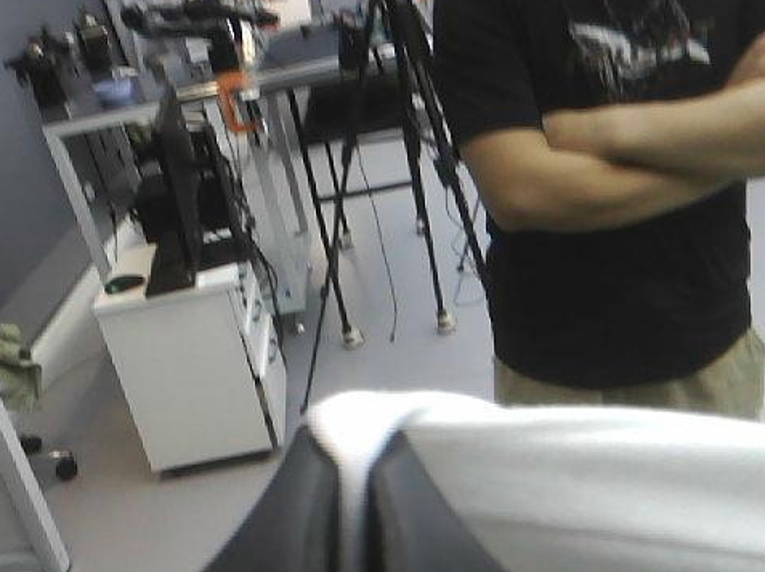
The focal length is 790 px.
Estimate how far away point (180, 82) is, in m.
2.65
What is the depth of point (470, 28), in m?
0.81
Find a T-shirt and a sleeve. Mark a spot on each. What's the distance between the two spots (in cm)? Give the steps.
T-shirt: pixel (554, 21), depth ≈ 80.2 cm
Sleeve: pixel (481, 79), depth ≈ 80.7 cm
Gap in the image plane ≈ 9.1 cm
Depth gap = 80.7 - 80.2 = 0.5 cm
Straight-line distance = √(gap in the image plane² + depth gap²) = √(9.1² + 0.5²) = 9.1 cm
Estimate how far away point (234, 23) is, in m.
2.54
